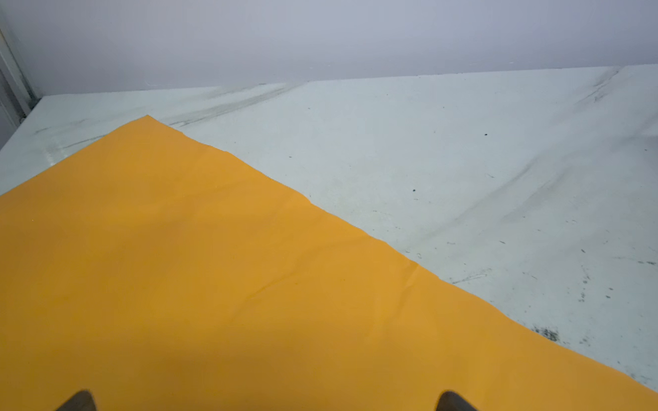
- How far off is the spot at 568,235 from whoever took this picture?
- about 26.7 cm
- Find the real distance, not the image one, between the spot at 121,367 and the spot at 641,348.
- about 28.3 cm
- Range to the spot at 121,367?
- about 16.4 cm
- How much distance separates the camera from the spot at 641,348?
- about 21.2 cm
